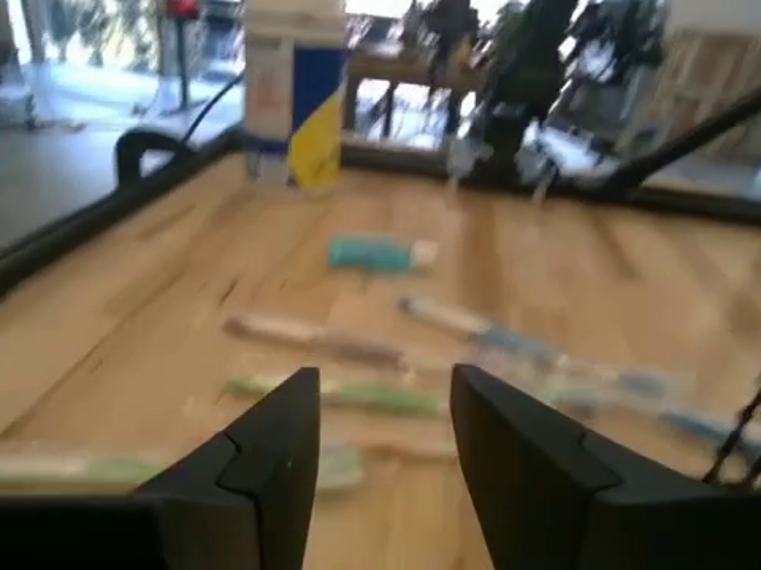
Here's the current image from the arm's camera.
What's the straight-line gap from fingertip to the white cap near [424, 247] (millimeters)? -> 343 millimetres
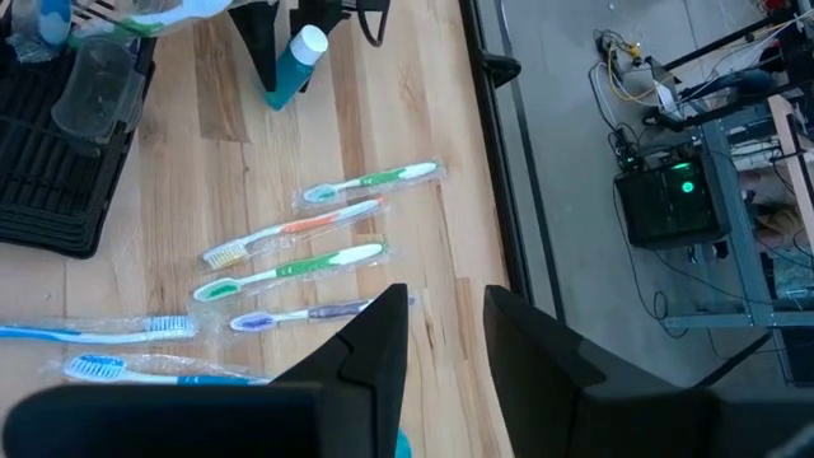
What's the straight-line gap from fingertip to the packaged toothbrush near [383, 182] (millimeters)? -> 339 millimetres
